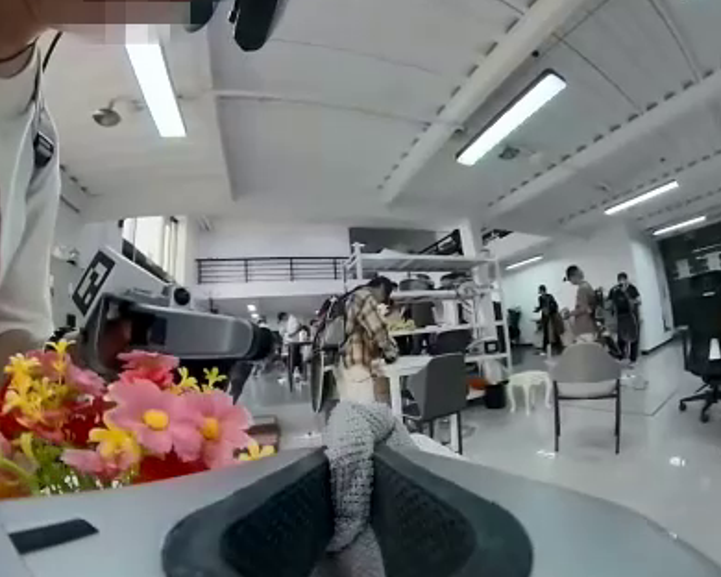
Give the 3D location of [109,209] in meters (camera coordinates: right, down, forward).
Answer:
(-3.166, -1.055, 2.780)

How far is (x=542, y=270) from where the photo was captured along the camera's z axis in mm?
4427

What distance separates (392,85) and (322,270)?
12.178ft

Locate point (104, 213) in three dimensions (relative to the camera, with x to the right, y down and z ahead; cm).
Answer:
(-324.2, -101.2, 275.7)

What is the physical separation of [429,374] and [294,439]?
1783mm

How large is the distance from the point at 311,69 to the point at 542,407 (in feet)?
12.734

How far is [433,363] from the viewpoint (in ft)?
5.567

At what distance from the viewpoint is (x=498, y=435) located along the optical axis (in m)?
2.172

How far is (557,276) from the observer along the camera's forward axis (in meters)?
4.258

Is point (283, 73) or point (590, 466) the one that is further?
point (283, 73)

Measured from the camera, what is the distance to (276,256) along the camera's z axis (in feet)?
17.113

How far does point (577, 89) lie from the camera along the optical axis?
189.8cm

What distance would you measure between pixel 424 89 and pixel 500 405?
11.139ft

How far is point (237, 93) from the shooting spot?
177.3 cm

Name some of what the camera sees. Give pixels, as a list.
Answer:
- cloth (354,527)
- flowers (100,417)

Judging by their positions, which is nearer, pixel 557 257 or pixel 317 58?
pixel 317 58

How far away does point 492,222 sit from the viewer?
4.357 m

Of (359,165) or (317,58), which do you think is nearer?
(317,58)
